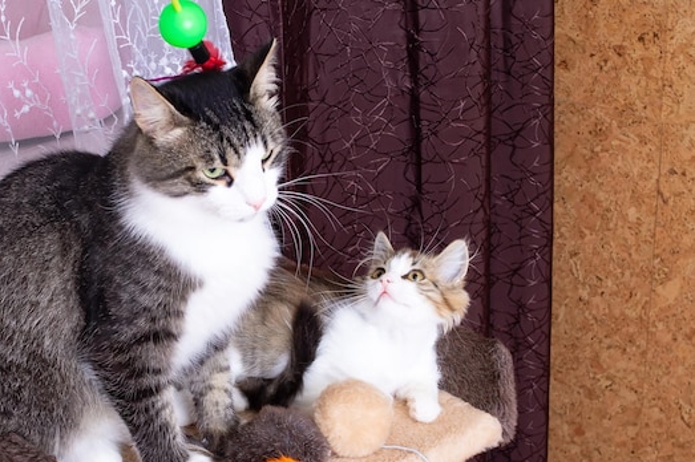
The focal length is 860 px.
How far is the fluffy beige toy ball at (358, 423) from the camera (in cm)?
119.9
